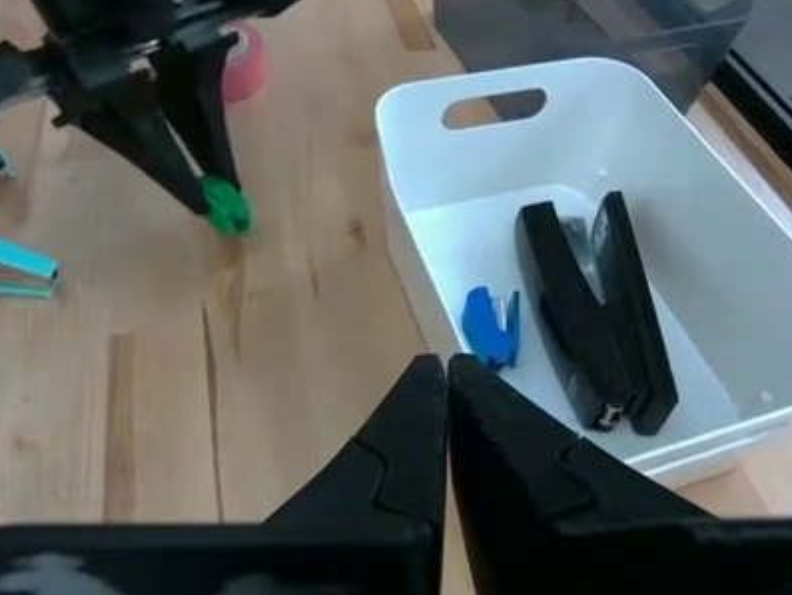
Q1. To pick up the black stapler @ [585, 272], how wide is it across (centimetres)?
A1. 5.0

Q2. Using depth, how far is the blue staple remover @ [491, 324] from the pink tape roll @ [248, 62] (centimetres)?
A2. 24.1

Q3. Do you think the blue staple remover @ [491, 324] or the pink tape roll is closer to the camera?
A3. blue staple remover

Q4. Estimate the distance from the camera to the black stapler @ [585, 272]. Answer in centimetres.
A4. 30.9

